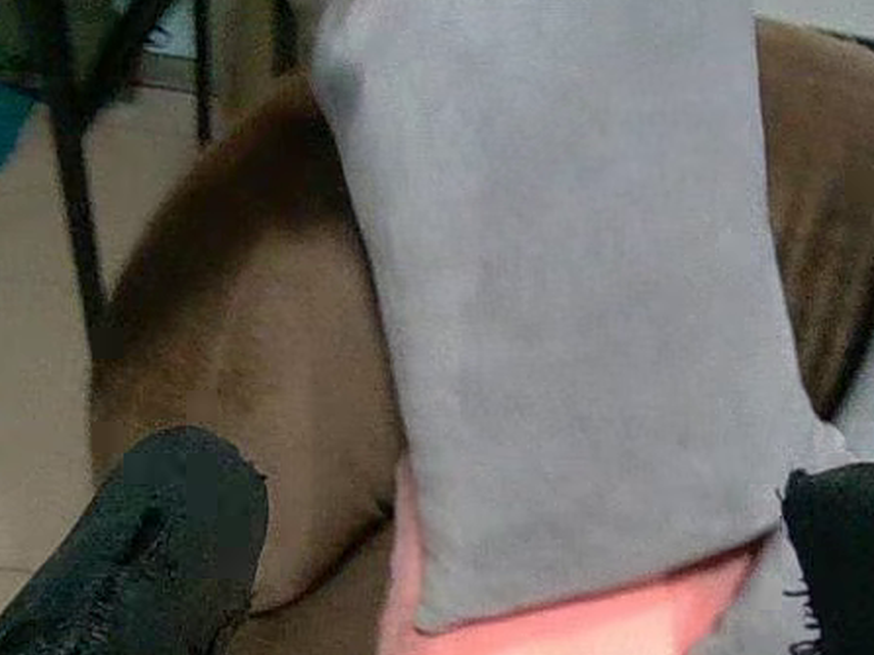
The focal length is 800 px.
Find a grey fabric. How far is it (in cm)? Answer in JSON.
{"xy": [543, 112], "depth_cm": 42.0}
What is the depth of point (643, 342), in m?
0.456
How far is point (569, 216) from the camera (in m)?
0.436
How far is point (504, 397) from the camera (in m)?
0.459
